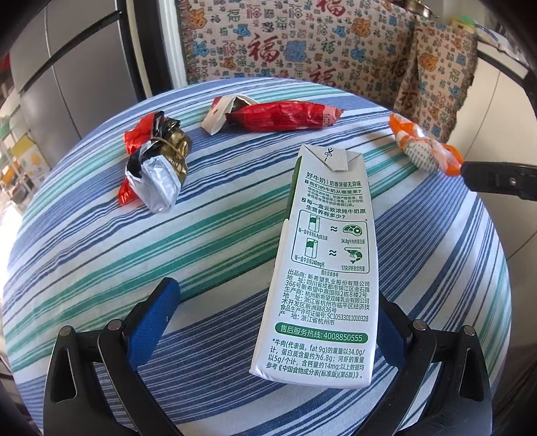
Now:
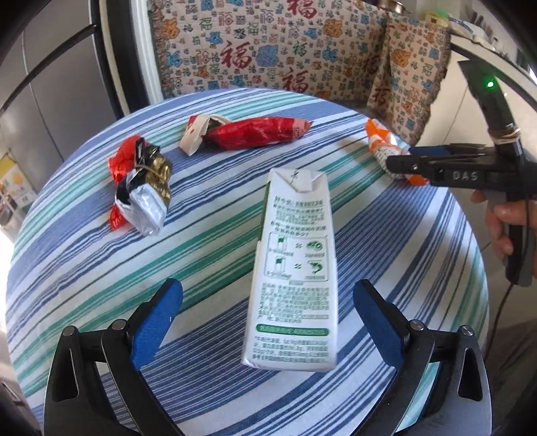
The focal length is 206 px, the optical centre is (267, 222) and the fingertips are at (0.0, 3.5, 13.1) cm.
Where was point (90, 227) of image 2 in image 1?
[98, 202]
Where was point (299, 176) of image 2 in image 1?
[333, 155]
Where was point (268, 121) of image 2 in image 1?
[297, 105]
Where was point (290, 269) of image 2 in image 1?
[324, 255]
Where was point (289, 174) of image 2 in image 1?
[323, 151]
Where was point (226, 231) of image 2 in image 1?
[245, 214]
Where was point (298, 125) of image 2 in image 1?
[328, 112]
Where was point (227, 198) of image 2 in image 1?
[249, 179]
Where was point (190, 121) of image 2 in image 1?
[214, 102]
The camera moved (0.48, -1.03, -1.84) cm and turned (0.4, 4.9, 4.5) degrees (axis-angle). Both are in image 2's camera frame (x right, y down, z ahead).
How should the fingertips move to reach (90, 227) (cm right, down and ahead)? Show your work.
Match in image 1: (98, 202)
Lens distortion: too large to triangulate
Depth by eye ≈ 15.5 cm
Right of the camera ≈ -18.4 cm
Down from the camera ≈ 0.6 cm
Offset = (right, down, depth) - fingertips = (-18.4, 0.6, 15.5) - (0.0, 3.5, 13.1) = (-18.4, -2.9, 2.4) cm
Between the fingers? no
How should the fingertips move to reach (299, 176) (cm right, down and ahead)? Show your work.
Match in image 1: (333, 155)
Lens distortion: too large to triangulate
Depth by eye ≈ 12.9 cm
Right of the camera = (x - centre x) * depth / focal length = (299 - 267) * 12.9 / 206 = 2.0 cm
Down from the camera = (y - centre y) * depth / focal length = (176 - 222) * 12.9 / 206 = -2.9 cm
Offset = (right, down, depth) - fingertips = (2.0, -2.9, 12.9) - (0.0, 3.5, 13.1) = (2.0, -6.4, -0.2) cm
Between the fingers? no
